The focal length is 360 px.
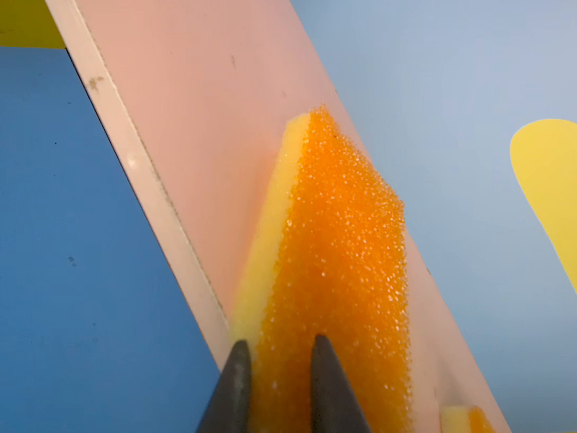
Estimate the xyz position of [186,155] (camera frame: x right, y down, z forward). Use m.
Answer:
(-0.035, -0.020, 0.118)

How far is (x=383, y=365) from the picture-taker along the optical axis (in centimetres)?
13.4

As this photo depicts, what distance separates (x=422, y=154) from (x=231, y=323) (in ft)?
1.091

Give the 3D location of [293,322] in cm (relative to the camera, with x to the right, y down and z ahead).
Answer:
(0.1, 2.7, 10.8)

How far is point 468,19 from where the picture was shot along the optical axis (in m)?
0.342

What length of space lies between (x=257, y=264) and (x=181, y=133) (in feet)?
0.161

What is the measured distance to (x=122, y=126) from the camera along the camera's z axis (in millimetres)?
105

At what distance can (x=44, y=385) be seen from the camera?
29.5cm

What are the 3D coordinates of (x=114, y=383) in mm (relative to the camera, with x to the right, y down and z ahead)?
(-154, 133, 337)

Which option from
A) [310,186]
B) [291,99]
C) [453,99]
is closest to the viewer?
[310,186]

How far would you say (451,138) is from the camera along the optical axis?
36.8 cm

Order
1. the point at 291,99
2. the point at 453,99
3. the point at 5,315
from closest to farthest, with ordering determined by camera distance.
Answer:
the point at 291,99, the point at 5,315, the point at 453,99

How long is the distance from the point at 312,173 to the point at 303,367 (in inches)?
2.61

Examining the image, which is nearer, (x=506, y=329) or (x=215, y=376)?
(x=506, y=329)

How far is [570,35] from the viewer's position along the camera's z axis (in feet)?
0.996

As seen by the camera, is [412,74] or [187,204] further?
[412,74]

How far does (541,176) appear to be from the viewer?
0.334 metres

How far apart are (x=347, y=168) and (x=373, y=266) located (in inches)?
1.67

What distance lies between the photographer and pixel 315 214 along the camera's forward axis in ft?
0.441

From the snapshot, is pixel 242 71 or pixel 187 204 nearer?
pixel 187 204

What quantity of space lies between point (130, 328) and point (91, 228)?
0.327ft

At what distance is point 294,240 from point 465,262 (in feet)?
1.034

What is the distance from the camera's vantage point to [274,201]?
13.9cm
